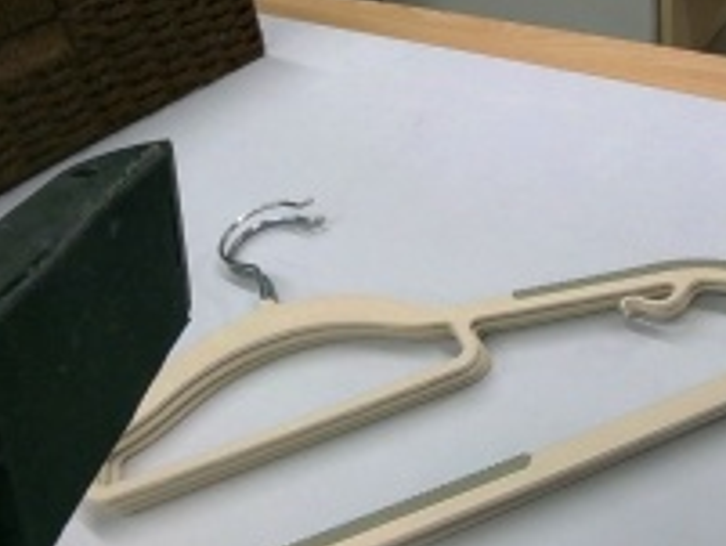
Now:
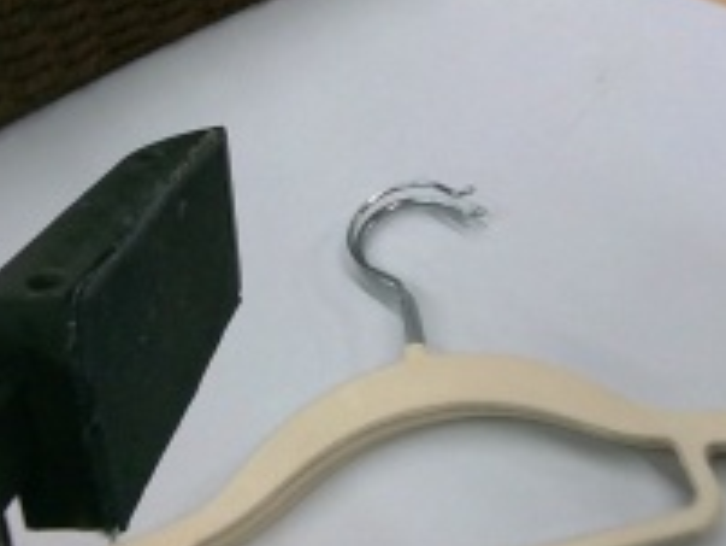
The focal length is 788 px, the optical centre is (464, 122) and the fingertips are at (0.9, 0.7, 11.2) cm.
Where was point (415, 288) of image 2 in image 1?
[271, 273]
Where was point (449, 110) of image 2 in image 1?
[301, 160]
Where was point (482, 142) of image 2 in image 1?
[326, 178]
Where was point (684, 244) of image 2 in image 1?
[474, 214]
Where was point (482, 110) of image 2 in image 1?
[326, 156]
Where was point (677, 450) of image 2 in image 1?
[451, 327]
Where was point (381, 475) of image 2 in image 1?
[247, 391]
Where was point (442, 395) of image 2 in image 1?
[284, 326]
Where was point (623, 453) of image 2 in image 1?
[420, 346]
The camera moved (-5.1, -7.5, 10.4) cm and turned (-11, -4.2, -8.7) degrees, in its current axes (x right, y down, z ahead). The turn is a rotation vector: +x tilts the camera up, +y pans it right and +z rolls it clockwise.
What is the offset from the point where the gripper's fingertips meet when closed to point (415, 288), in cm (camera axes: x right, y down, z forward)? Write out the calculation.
In image 1: (271, 273)
Lens distortion: small
Without the rotation = (271, 273) rotated by (11, 4.2, 8.7) degrees = (325, 94)
Parallax in y = 94 − 288 = -194 px
Pixels from centre = 94 − 122 = -28 px
Depth = (focal length × move down − pixels from centre × move ahead) / parallax = (788 × (-7.5) − (-28) × 10.4) / (-194) = (-5910 − (-291.2)) / (-194) = -5618.8 / (-194) = 29.0 cm
Right of the camera = (x − centre x) × depth / focal length = (415 − 464) × 29.0 / 788 = -1.8 cm
Down from the camera = (y − centre y) × depth / focal length = (288 − 122) × 29.0 / 788 = 6.1 cm
From the fingertips = (right, down, depth) − fingertips = (-1.8, 6.1, 29.0) − (0.9, 0.7, 11.2) = (-2.7, 5.4, 17.8) cm
Is that point where the fingertips would close? no
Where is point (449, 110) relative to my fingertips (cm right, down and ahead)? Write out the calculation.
In image 1: (301, 160)
Lens distortion: small
Without the rotation = (301, 160) rotated by (11, 4.2, 8.7) degrees = (366, -12)
Parallax in y = -12 − 110 = -122 px
Pixels from centre = -12 − 122 = -134 px
Depth = (focal length × move down − pixels from centre × move ahead) / parallax = (788 × (-7.5) − (-134) × 10.4) / (-122) = (-5910 − (-1393.6)) / (-122) = -4516.4 / (-122) = 37.0 cm
Right of the camera = (x − centre x) × depth / focal length = (449 − 464) × 37.0 / 788 = -0.7 cm
Down from the camera = (y − centre y) × depth / focal length = (110 − 122) × 37.0 / 788 = -0.6 cm
From the fingertips = (right, down, depth) − fingertips = (-0.7, -0.6, 37.0) − (0.9, 0.7, 11.2) = (-1.6, -1.3, 25.8) cm
Is that point where the fingertips would close? no
